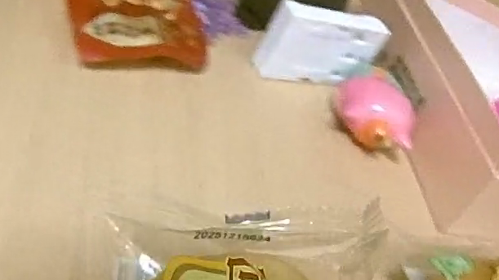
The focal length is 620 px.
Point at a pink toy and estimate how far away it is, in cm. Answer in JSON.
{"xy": [377, 108], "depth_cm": 33.3}
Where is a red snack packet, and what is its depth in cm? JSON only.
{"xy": [136, 31], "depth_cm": 31.1}
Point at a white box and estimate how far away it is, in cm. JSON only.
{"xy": [320, 37], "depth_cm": 34.6}
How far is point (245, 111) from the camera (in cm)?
33.5
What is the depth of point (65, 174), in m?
0.26
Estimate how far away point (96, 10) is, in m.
0.31
